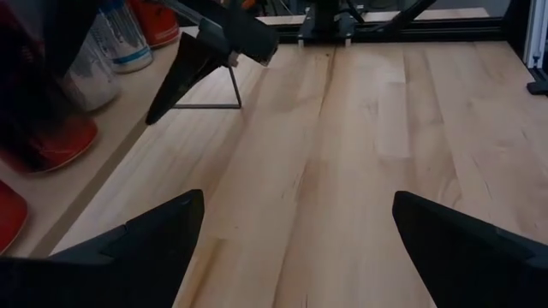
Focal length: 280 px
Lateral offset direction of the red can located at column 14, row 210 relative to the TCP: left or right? left
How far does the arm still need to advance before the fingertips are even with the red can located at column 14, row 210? 48 millimetres
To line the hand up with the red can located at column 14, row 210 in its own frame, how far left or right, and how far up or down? left by 169 millimetres; down by 32 millimetres
